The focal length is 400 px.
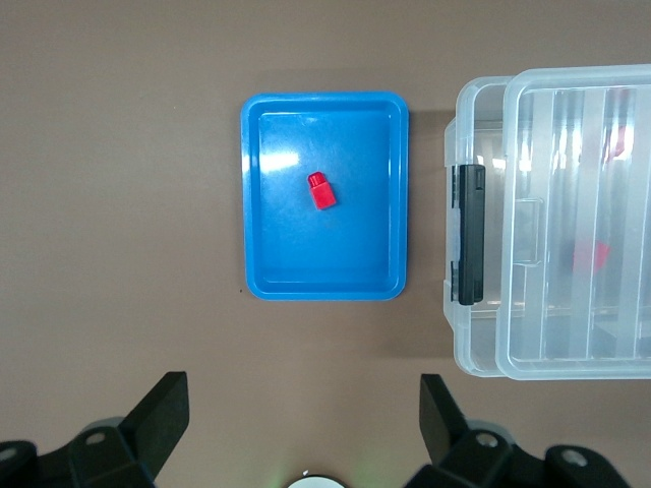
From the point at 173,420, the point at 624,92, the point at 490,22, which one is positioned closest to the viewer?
the point at 173,420

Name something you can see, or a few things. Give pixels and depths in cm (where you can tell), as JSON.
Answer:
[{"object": "blue tray", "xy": [255, 203], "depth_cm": 65.2}, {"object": "clear box", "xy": [468, 336]}, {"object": "small red block", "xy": [322, 191], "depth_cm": 62.9}]

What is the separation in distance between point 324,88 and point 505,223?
35.6 centimetres

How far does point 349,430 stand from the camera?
2.364 feet

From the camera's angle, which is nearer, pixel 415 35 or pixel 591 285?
pixel 591 285

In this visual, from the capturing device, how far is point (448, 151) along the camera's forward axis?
2.039 feet

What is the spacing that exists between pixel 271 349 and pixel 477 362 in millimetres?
348

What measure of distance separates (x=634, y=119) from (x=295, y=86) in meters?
0.461

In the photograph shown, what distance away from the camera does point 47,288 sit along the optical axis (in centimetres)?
69.2

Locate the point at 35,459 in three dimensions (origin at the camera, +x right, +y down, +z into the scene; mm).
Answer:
(-77, 55, 103)

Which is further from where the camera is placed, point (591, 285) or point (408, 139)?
point (408, 139)

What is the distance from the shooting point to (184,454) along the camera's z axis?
734 mm

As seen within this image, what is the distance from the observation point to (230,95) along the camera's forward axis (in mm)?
640

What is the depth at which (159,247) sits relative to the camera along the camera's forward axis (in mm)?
679

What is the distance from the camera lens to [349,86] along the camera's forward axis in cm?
63.4

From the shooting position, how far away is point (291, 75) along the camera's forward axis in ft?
2.080

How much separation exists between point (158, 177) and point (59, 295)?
28.0 centimetres

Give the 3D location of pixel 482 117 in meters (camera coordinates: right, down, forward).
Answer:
(0.239, -0.203, 0.608)
